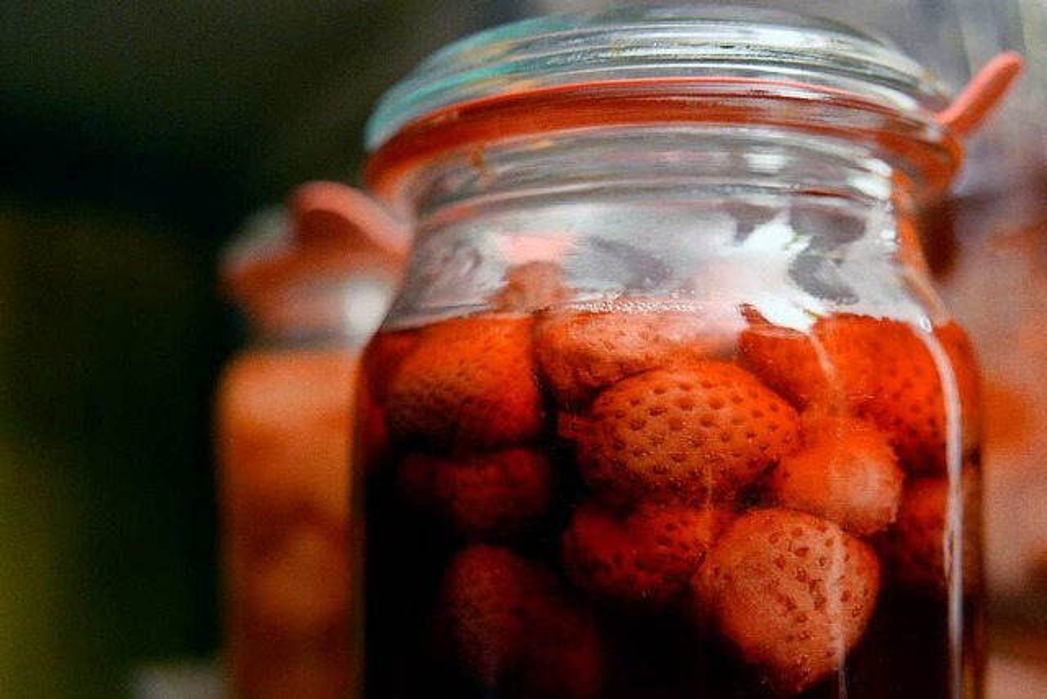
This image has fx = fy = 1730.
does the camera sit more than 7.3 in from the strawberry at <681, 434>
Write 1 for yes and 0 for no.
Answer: 1
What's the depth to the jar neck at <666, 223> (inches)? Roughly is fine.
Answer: 12 in
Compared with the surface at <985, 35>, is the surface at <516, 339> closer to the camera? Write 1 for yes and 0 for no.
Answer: 1
